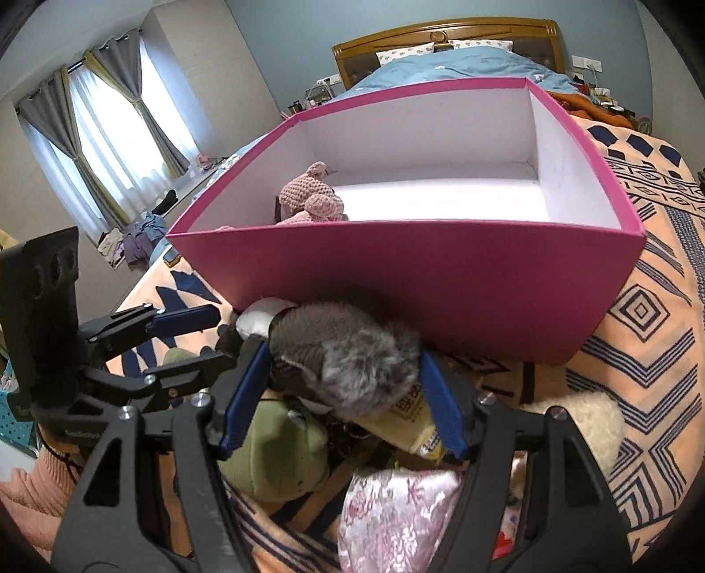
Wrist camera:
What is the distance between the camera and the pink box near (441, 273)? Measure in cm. 9.7
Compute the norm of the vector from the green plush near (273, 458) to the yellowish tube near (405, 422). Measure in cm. 6.5
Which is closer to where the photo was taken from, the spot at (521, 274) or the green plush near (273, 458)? spot at (521, 274)
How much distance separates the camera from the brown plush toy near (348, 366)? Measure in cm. 9.6
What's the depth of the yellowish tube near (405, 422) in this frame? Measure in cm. 11.5
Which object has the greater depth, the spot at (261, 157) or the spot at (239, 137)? spot at (239, 137)
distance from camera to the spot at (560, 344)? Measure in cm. 10.0
